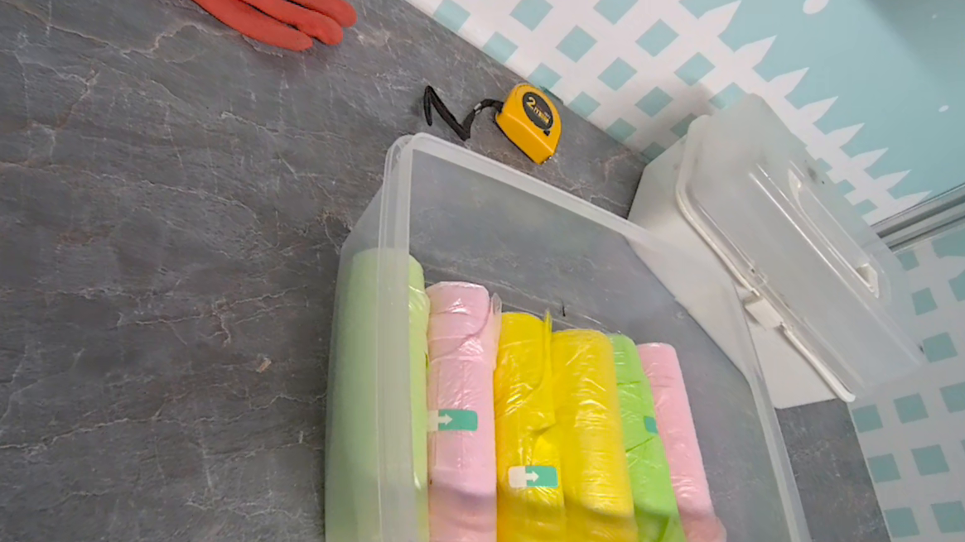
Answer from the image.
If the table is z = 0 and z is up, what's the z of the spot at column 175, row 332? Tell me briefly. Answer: Its height is 0 centimetres.
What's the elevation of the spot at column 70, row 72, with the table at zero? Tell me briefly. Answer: It's 0 centimetres up.
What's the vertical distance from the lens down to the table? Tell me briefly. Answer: It's 27 centimetres up.
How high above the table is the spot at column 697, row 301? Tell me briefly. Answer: Its height is 7 centimetres.
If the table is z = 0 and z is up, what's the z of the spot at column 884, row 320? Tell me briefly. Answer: It's 13 centimetres up.
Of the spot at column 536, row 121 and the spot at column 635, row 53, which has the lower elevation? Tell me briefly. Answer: The spot at column 536, row 121 is lower.
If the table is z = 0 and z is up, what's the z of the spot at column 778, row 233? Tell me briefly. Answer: It's 11 centimetres up.
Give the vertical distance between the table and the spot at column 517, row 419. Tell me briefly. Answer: Its height is 5 centimetres.
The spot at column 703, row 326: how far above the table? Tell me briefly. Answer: Its height is 7 centimetres.
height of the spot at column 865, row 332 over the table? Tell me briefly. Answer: It's 11 centimetres up.
